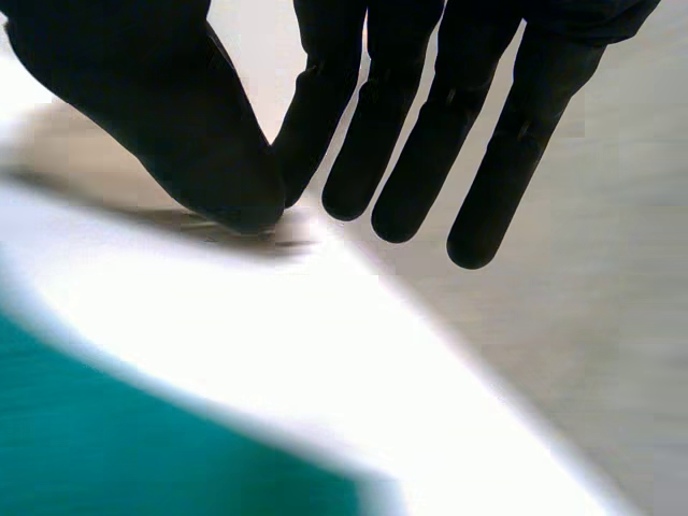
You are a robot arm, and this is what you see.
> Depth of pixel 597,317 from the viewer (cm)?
44.1 cm
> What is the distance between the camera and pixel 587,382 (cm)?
43.3 cm
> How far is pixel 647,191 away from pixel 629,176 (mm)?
25 mm
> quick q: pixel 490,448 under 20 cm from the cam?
no
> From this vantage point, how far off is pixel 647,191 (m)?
0.434 m
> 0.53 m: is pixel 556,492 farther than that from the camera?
no
